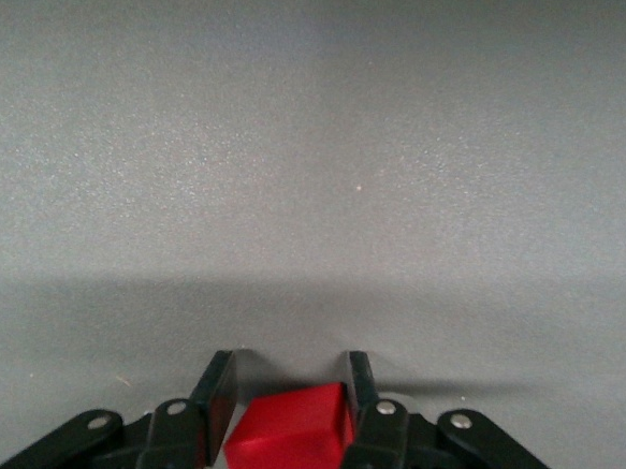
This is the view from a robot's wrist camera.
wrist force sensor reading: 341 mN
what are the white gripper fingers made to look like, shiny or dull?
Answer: the fingers are black, not white
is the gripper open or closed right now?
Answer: partly open, around a block
Would the red cube located at [289, 444] be more than 0.19 m from the camera in this shot? Reply YES or NO.
Answer: NO
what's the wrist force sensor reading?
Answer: the wrist force sensor reads 341 mN.
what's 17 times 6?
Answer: 102
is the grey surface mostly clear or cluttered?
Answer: mostly clear
